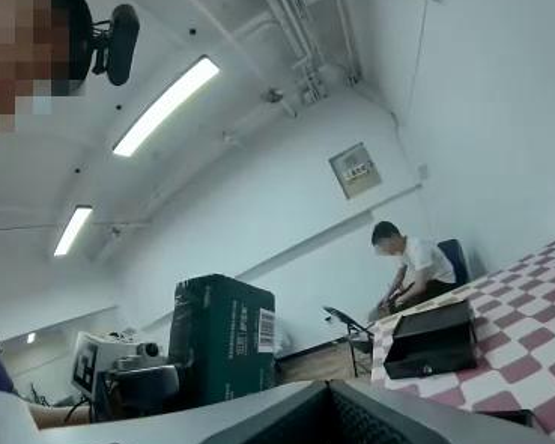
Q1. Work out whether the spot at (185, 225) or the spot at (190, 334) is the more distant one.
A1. spot at (185, 225)

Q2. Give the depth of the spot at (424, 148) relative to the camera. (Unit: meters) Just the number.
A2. 1.94

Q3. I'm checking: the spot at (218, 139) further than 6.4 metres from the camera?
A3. no

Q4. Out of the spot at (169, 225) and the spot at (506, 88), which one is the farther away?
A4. spot at (169, 225)

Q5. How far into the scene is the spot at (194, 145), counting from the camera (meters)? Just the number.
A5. 3.14

